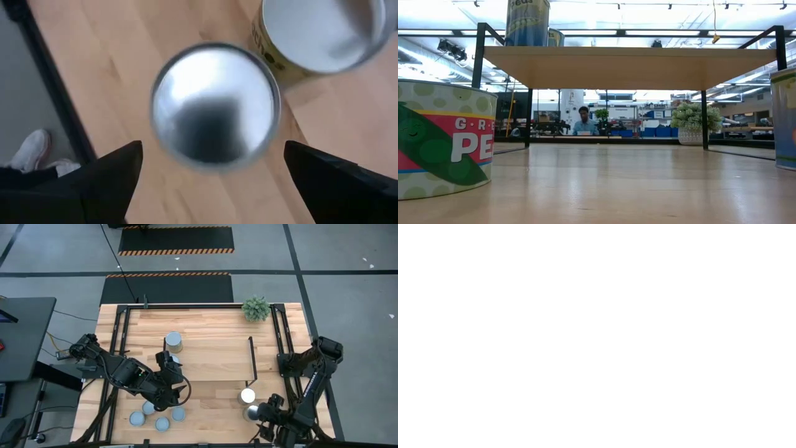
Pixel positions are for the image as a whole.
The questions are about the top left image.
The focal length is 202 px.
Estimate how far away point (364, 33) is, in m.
0.098
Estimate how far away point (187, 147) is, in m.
0.098
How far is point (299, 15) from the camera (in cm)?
10.2
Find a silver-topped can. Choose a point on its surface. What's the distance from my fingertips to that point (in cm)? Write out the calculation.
Where the fingertips would meet: at (217, 148), depth ≈ 10.9 cm
Silver-topped can: at (214, 103), depth ≈ 9.9 cm
Forward = object depth - fingertip depth = 9.9 - 10.9 = -1.0 cm
Right of the fingertips ≈ -0.2 cm
Down from the fingertips ≈ -2.4 cm
Distance = √(forward² + right² + down²) = √((-1.0)² + (-0.2)² + (-2.4)²) = 2.6 cm
